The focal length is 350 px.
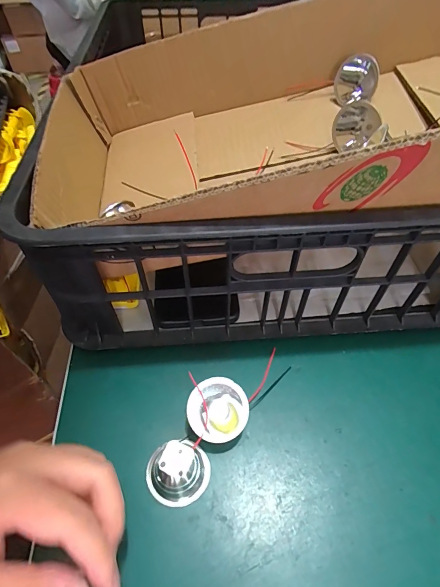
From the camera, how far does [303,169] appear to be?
198mm

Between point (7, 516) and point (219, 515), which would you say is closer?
point (7, 516)

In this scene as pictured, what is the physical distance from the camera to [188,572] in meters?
0.224

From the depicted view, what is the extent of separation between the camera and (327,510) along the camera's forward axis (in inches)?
9.68

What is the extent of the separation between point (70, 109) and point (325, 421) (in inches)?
14.07

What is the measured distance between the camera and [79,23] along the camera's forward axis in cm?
110.5

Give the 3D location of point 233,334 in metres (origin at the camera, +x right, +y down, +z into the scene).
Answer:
(0.013, 0.037, 0.323)

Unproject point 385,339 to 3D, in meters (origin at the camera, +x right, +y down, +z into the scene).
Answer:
(0.151, 0.042, 0.322)

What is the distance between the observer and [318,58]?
357 millimetres

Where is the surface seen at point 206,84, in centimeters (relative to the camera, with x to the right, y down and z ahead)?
(-1.4, -21.7, 36.7)

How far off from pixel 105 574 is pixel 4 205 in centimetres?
22.5

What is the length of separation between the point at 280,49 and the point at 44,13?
1115 millimetres

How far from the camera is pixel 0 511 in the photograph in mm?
165

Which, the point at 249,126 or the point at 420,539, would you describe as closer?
the point at 420,539

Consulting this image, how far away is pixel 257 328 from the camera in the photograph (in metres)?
0.326

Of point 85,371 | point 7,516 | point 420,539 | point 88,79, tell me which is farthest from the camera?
point 88,79

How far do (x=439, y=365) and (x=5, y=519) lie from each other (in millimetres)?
325

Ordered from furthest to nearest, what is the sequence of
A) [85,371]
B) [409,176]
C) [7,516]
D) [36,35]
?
[36,35]
[85,371]
[409,176]
[7,516]

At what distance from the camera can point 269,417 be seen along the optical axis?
28.3 centimetres

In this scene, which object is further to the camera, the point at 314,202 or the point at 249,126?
the point at 249,126

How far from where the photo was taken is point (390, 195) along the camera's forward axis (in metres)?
0.227

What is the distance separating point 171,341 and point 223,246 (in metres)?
0.118

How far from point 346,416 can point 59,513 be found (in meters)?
0.211
